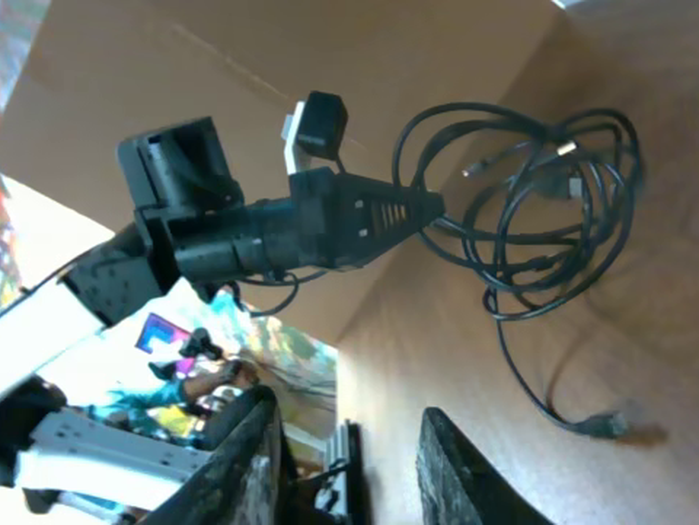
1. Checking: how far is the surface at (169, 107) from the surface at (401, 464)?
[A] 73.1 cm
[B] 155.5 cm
[A] 73.1 cm
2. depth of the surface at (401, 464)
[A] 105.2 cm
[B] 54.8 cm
[B] 54.8 cm
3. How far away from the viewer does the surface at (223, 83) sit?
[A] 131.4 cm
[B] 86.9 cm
[B] 86.9 cm
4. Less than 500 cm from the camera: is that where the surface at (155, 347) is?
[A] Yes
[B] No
[A] Yes
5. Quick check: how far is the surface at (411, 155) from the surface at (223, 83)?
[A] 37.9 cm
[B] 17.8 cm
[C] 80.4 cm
[A] 37.9 cm
